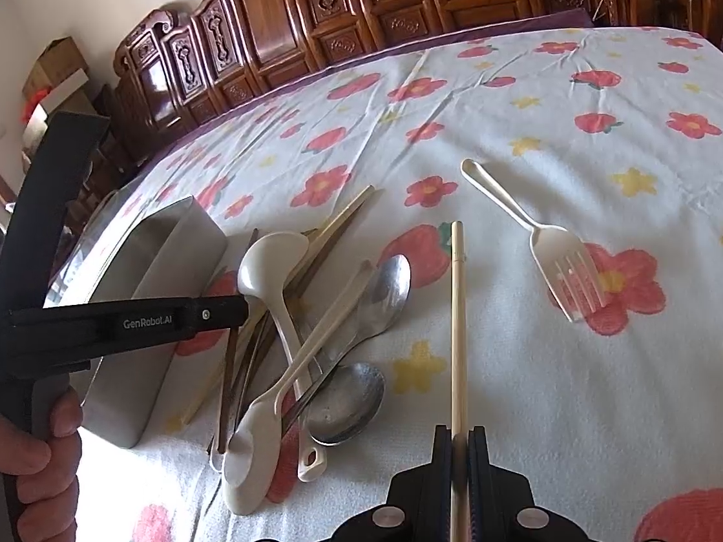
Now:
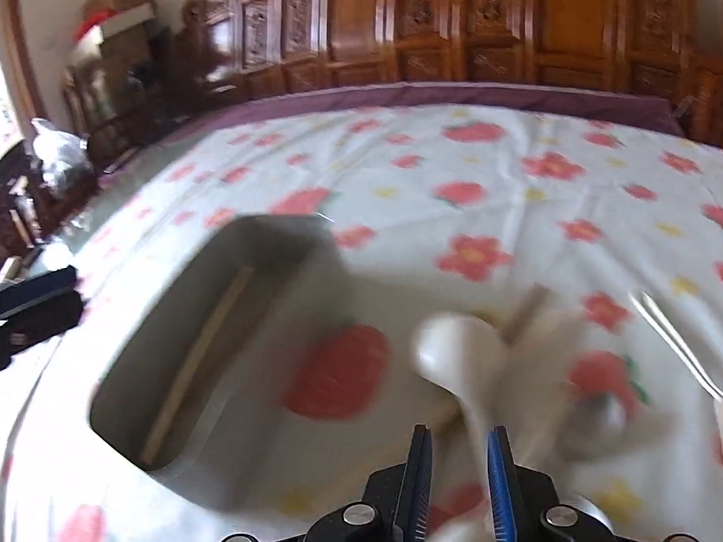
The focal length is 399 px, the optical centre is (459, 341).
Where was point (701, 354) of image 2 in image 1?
[538, 200]
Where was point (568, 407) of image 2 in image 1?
[375, 284]
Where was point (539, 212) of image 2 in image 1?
[390, 129]
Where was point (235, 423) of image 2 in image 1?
[124, 366]
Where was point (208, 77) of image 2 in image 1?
[155, 117]
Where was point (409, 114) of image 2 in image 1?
[304, 90]
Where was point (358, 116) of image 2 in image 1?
[265, 108]
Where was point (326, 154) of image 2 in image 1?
[232, 149]
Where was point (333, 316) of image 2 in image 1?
[212, 272]
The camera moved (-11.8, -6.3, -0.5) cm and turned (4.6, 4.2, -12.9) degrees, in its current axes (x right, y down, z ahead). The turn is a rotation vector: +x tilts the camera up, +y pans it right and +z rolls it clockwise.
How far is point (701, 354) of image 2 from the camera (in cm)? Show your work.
Match in image 1: (538, 200)
Lens distortion: too large to triangulate
Depth by eye ~ 23.4 cm
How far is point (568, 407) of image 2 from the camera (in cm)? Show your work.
Match in image 1: (375, 284)
Lens distortion: small
With the camera's turn undone = (375, 284) rotated by (-4.6, -4.2, 12.9) degrees = (357, 295)
Disparity in x = 357 - 568 = -211 px
Pixels from centre = 357 - 459 = -102 px
Depth = (focal length * move right - pixels from centre * move ahead) / disparity = (399 * (-11.8) - (-102) * (-0.5)) / (-211) = (-4708.2 - 51) / (-211) = -4759.2 / (-211) = 22.6 cm
